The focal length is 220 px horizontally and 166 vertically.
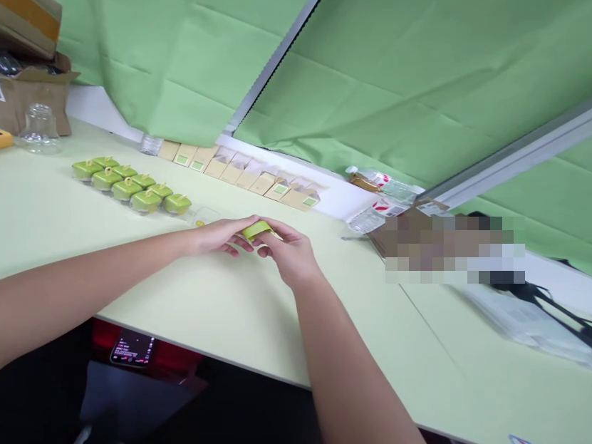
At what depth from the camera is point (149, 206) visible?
13.13 inches

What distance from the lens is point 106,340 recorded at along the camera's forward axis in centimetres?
36.2

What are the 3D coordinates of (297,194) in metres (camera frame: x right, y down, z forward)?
(0.004, -0.112, 0.738)

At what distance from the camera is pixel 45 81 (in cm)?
26.2

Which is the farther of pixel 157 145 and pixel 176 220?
pixel 157 145

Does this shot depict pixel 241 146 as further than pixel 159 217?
Yes

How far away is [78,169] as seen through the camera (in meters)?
0.290

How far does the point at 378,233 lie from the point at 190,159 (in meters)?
0.646

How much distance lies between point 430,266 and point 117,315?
83.0cm

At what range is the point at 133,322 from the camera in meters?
0.219

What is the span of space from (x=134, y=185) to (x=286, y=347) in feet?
1.314

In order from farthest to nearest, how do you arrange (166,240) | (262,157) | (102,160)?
1. (262,157)
2. (102,160)
3. (166,240)

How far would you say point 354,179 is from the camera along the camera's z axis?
770mm

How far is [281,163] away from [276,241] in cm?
43.7

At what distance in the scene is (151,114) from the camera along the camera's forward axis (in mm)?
458

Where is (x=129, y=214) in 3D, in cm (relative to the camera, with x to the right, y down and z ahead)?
(-28.5, -1.5, 33.1)

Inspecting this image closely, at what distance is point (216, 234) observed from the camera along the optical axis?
304mm

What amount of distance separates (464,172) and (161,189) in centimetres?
92.1

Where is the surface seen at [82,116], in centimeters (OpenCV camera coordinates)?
(-59.9, -41.8, 46.4)

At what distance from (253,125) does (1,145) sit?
0.630m

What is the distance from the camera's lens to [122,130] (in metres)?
0.530

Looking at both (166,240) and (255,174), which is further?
(255,174)

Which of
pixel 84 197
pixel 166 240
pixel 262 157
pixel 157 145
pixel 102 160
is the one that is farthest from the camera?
pixel 262 157
